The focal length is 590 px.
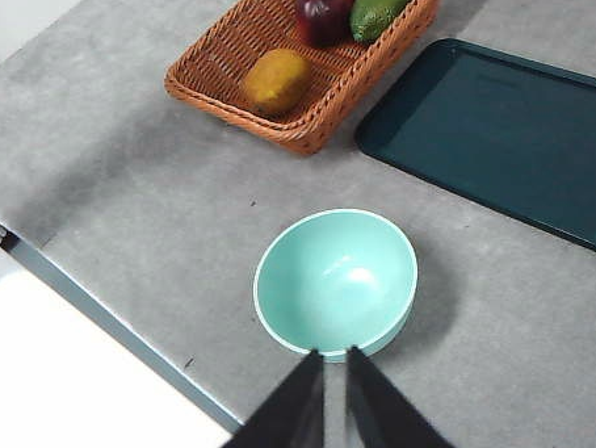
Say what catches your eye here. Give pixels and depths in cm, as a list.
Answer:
- green fruit [380,7]: 57.3 cm
- dark tray [532,142]: 49.9 cm
- dark red fruit [322,11]: 59.4 cm
- yellowish fruit [275,80]: 56.0 cm

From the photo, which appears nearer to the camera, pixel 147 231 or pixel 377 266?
pixel 377 266

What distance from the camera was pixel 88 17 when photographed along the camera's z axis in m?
0.820

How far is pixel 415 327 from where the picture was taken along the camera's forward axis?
439 mm

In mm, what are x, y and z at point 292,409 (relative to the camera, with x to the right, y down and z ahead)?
(-1, 30, 95)

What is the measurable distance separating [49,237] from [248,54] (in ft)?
0.908

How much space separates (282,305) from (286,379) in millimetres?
338

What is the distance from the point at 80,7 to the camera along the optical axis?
2.756 feet

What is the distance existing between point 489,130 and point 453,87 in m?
0.067

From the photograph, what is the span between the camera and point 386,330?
38.4 cm

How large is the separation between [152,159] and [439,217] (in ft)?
1.004

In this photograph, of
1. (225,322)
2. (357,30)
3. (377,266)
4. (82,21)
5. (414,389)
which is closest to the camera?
(414,389)

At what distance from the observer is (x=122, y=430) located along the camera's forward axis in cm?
45.8

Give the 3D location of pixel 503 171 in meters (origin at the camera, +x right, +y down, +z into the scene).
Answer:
(0.173, -0.044, 0.490)

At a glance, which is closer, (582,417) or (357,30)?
(582,417)

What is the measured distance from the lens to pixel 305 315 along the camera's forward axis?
0.450 meters

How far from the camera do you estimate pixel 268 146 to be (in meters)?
0.588

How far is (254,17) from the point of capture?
2.097ft
